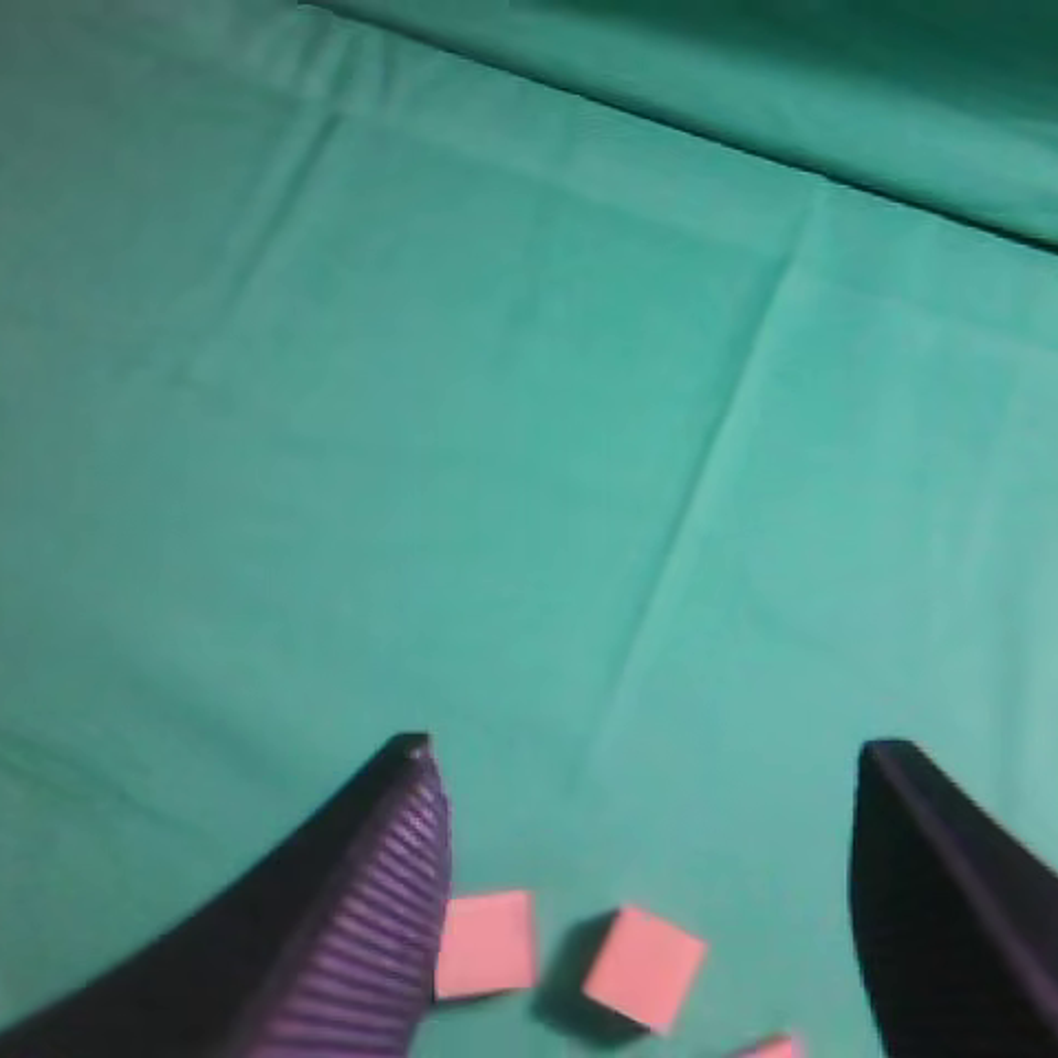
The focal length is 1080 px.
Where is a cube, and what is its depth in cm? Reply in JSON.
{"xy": [646, 959], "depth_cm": 34.0}
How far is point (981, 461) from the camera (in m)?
0.447
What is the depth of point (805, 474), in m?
0.444
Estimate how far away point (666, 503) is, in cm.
43.8
